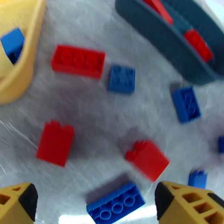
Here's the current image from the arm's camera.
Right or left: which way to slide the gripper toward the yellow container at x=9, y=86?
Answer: left
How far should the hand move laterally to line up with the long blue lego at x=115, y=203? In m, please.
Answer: 0.019 metres to the right
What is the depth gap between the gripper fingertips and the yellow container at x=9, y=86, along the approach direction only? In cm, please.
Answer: 7.4 centimetres
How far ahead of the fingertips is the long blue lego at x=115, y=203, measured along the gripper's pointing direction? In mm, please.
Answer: 32 millimetres
